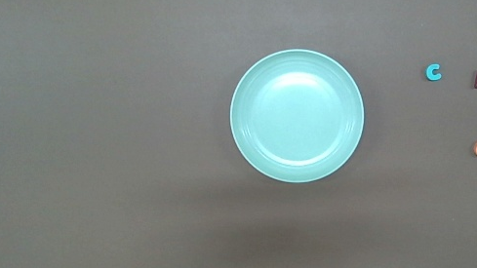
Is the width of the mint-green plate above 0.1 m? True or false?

True.

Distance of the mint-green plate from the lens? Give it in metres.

Around 0.574 m.

